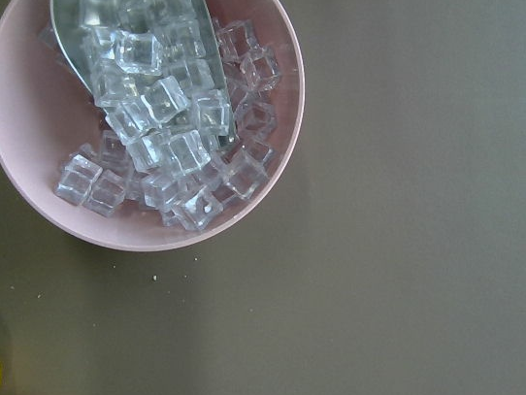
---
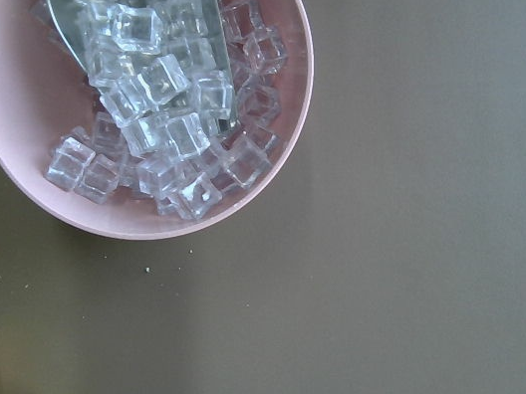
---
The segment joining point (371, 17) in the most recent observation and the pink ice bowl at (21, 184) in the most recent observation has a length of 277 mm.
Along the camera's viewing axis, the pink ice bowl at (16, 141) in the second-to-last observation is 293 mm out.
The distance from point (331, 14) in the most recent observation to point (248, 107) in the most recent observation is 111 mm.
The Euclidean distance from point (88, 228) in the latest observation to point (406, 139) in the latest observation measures 240 mm.
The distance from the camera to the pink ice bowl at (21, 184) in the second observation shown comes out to 267 mm.
